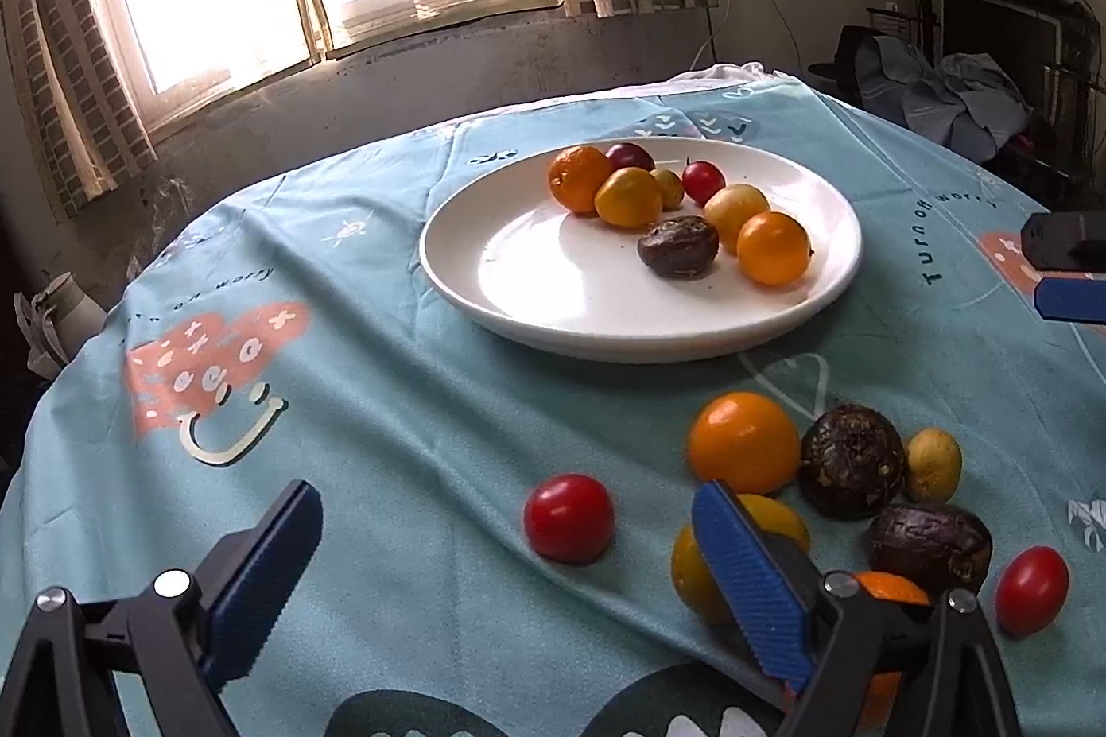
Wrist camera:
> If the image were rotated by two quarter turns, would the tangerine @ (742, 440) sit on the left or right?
left
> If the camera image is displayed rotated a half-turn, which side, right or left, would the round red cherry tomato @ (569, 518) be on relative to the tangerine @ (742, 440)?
right
